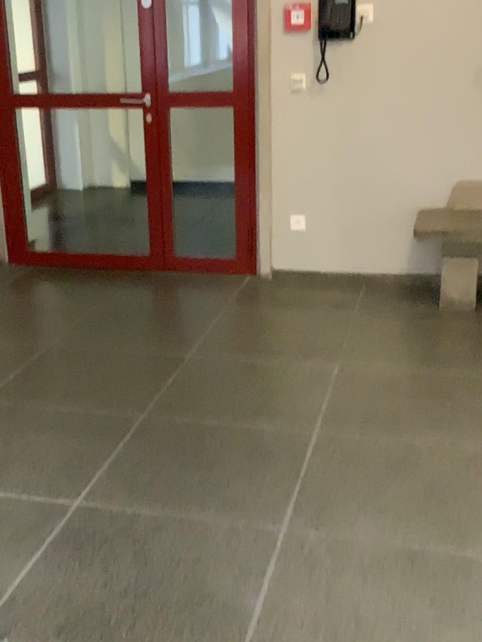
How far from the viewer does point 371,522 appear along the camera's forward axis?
2798mm

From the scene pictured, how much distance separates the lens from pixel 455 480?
9.97 ft

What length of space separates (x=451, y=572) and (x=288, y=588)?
0.46 meters

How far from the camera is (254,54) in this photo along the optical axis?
4910 mm

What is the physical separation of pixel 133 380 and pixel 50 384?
37 cm

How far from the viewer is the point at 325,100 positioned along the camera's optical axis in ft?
16.1

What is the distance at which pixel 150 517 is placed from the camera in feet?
9.29

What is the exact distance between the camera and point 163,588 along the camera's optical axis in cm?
248

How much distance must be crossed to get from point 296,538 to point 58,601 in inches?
28.8

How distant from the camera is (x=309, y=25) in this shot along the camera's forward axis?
15.6 feet

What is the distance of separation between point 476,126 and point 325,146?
2.63 ft

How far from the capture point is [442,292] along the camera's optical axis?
464 cm

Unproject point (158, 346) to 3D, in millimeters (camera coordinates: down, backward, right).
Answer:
(125, -4302, -398)

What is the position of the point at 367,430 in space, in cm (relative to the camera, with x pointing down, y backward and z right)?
(41, -341, 48)

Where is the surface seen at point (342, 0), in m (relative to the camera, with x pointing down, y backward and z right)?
(-1.69, -4.70, 0.54)

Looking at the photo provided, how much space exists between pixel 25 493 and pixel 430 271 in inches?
113

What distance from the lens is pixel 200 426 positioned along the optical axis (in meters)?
3.48
